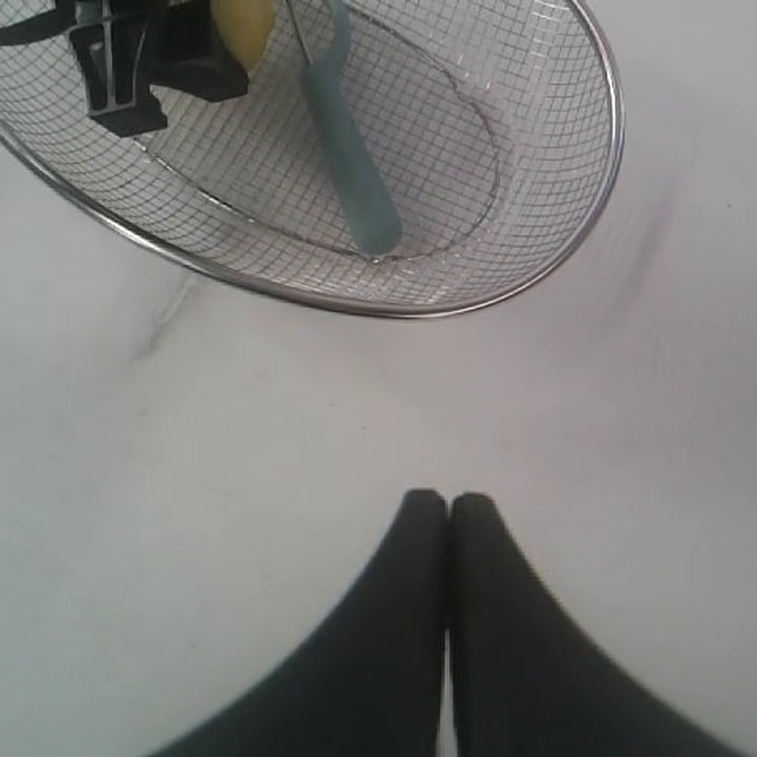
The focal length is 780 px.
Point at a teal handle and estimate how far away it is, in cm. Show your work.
Pixel: (374, 221)
Endpoints: (328, 165), (368, 150)
Size in pixels = sqrt((368 - 328)^2 + (165 - 150)^2) = 43 px
Physical size ≈ 2.1 cm
Depth = focal length * physical size / size in pixels = 780 * 2.1 / 43 = 38.1 cm
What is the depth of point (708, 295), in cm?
40.4
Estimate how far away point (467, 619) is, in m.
0.084
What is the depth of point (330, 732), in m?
0.062
